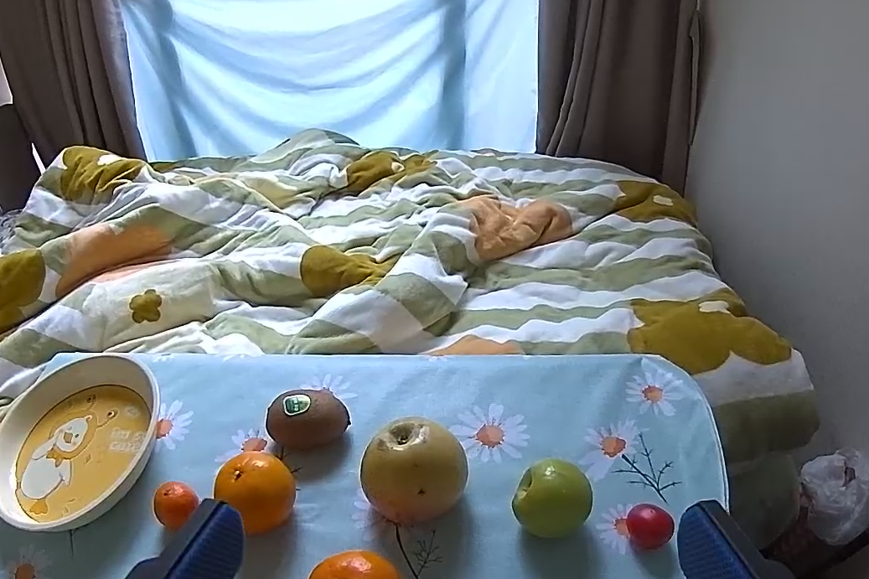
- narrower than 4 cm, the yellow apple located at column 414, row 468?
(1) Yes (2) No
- (2) No
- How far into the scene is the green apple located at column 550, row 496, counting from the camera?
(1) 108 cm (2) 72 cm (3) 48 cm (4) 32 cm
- (4) 32 cm
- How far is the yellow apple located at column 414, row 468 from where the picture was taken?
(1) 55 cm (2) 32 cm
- (2) 32 cm
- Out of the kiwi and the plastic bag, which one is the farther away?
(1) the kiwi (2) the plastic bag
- (2) the plastic bag
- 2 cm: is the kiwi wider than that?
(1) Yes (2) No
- (1) Yes
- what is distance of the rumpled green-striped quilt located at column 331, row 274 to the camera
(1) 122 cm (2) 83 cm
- (2) 83 cm
